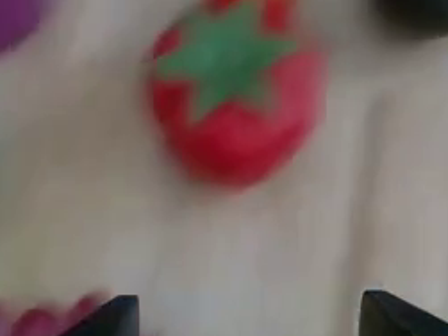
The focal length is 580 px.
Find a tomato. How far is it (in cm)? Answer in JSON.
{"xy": [236, 124], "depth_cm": 18.4}
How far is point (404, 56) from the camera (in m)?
0.251
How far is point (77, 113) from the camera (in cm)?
24.7
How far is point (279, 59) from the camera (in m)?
0.186
